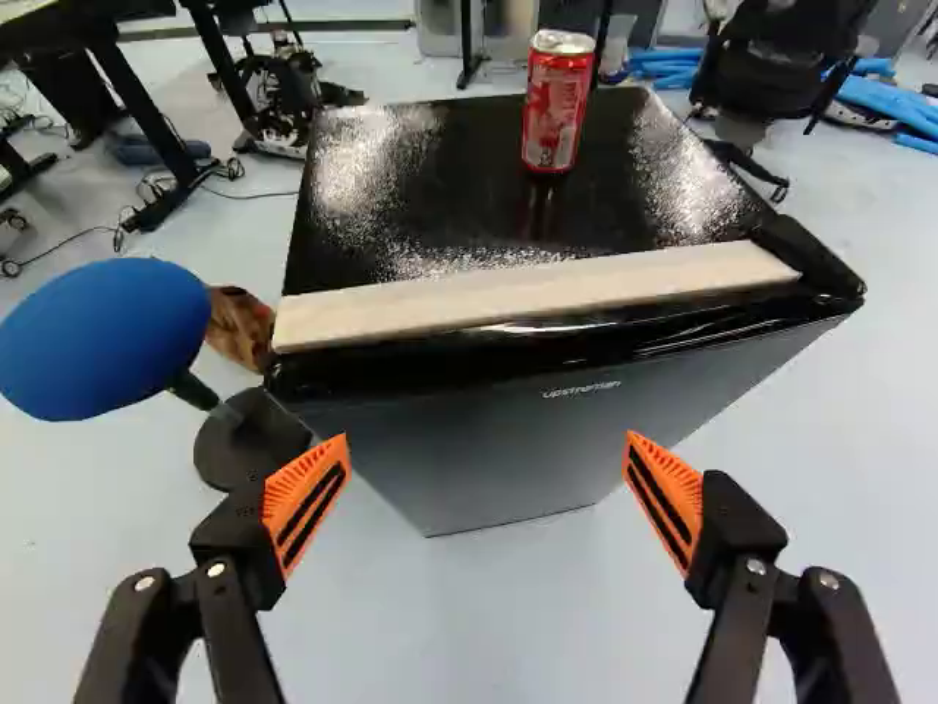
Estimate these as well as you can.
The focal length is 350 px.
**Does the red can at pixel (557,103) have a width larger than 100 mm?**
no

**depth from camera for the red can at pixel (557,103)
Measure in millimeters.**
roughly 317 mm

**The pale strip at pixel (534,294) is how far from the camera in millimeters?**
roughly 280 mm

